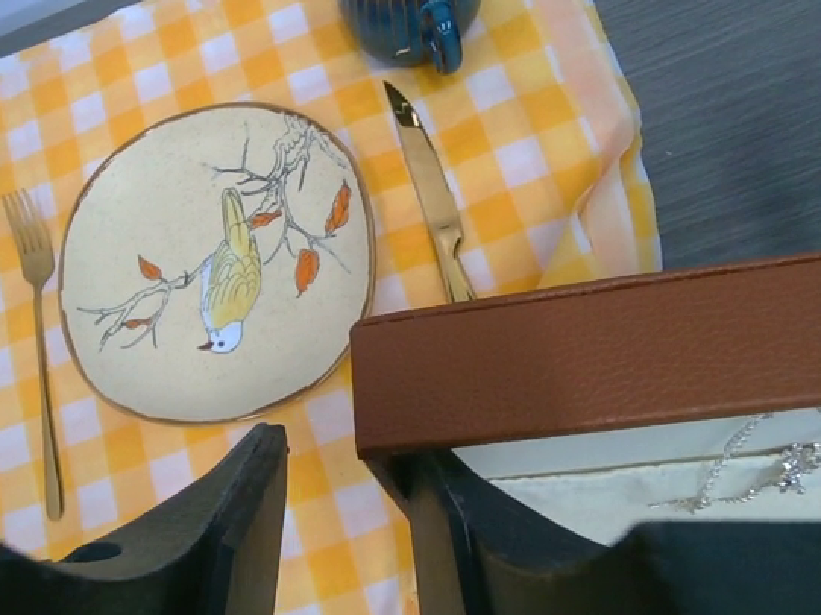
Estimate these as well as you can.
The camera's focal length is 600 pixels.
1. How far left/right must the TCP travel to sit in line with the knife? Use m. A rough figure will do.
Estimate: 0.05 m right.
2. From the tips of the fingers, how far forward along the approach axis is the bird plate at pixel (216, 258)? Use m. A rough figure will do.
The bird plate is 0.20 m ahead.
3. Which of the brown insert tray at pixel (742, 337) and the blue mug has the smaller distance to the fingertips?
The brown insert tray is the nearer one.
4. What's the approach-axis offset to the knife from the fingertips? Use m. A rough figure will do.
Approx. 0.21 m.
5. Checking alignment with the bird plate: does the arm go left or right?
The bird plate? left.
